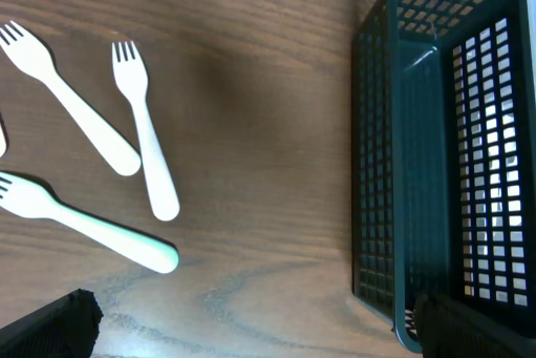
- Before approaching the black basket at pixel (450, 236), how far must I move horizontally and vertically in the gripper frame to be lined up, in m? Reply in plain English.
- It's 0.189 metres right and 0.111 metres down in the gripper's frame.
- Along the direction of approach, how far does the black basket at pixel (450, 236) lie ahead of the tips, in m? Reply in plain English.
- Approx. 0.202 metres.
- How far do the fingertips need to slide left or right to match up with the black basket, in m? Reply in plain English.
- Best guess: 0.189 metres right.
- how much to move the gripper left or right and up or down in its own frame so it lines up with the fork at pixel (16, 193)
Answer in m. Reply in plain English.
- To center the fork at pixel (16, 193) on the tool axis, the gripper moves 0.178 metres left and 0.042 metres down.
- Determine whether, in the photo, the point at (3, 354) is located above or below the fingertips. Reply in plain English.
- In the photo, the point at (3, 354) is below the fingertips.
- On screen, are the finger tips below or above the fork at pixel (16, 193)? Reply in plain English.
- In the photo, the finger tips are below the fork at pixel (16, 193).
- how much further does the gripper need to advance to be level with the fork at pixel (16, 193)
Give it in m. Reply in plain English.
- Approximately 0.155 metres.
